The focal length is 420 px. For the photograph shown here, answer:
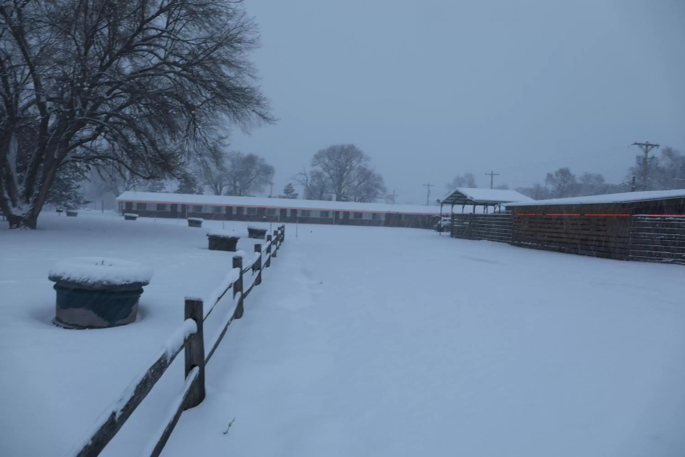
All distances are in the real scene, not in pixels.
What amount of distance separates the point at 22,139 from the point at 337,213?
4412 centimetres

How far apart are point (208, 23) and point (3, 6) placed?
6733 millimetres

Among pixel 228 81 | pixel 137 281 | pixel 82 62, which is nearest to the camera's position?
pixel 137 281

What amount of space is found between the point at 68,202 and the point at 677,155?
170 ft

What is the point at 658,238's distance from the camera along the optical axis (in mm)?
15867

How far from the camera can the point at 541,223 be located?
2227 centimetres

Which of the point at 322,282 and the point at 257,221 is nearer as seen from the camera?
the point at 322,282

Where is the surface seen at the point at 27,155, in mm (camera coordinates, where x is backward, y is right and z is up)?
(-21828, -16294, 3759)

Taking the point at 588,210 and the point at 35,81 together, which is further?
the point at 588,210

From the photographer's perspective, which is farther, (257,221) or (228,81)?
(257,221)

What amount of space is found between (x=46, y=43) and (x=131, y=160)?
16.0 ft

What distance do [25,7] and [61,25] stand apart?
106 inches

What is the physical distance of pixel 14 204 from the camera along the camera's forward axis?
16703 mm

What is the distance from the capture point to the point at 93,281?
16.5 ft

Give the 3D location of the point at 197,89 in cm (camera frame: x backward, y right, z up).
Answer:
(-1720, -589, 568)

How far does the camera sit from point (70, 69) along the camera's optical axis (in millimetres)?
15594

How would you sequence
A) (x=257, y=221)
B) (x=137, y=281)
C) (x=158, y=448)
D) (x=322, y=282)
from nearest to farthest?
(x=158, y=448) → (x=137, y=281) → (x=322, y=282) → (x=257, y=221)

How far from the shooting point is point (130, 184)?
20.3 m

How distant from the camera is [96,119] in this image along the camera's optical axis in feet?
52.6

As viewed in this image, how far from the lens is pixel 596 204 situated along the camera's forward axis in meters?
18.0

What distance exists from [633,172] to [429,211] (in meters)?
25.8

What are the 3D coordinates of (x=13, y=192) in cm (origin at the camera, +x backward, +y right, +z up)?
(-1666, -1297, 142)

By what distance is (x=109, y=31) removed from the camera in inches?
615
